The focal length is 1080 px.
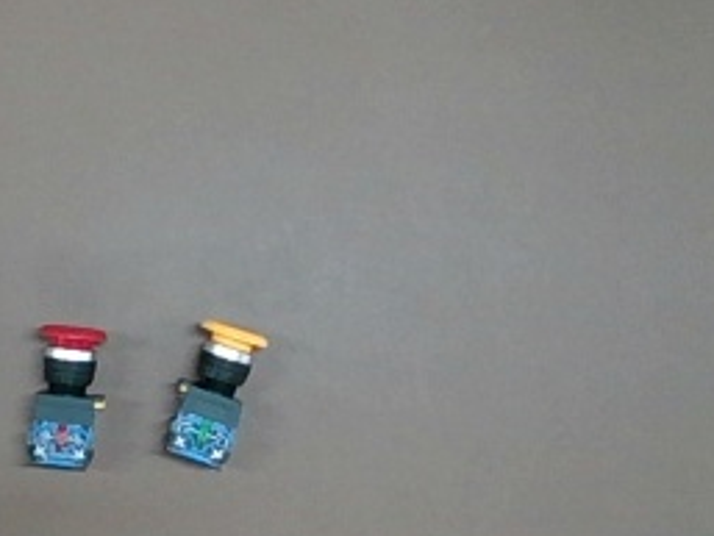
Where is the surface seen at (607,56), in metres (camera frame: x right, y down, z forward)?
(0.145, -0.125, 0.677)

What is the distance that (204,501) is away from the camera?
0.606 metres

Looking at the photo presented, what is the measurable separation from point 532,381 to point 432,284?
8.1 cm

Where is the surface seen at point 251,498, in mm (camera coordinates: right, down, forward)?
(-61, 132, 612)

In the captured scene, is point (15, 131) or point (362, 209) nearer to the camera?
point (15, 131)

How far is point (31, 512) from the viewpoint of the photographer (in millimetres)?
585

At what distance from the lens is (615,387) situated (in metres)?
0.662

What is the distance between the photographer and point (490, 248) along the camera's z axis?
2.142 feet

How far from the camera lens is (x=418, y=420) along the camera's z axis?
636mm

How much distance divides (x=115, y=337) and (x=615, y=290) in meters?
0.294

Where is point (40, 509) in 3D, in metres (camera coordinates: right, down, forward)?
(-0.178, 0.137, 0.586)

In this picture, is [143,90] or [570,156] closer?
[143,90]

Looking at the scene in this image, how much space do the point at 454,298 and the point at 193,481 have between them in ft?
0.607

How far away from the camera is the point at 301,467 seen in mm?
620

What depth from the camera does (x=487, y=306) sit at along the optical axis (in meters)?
0.650

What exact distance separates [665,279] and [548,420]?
109mm

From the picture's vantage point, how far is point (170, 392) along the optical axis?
607 millimetres

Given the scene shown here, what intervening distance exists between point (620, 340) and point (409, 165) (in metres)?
0.160

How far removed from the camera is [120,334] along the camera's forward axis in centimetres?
60.3

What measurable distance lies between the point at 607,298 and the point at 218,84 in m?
0.260
